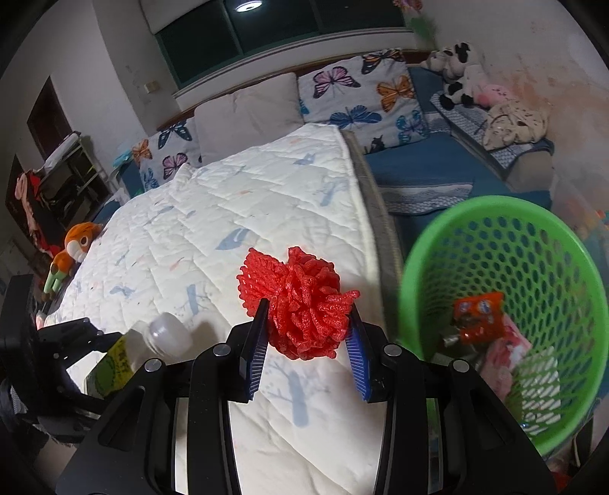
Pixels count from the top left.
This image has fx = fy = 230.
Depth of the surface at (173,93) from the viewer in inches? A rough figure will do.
60 in.

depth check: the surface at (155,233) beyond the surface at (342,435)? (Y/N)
Y.

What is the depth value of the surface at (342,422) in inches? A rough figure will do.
5 in.

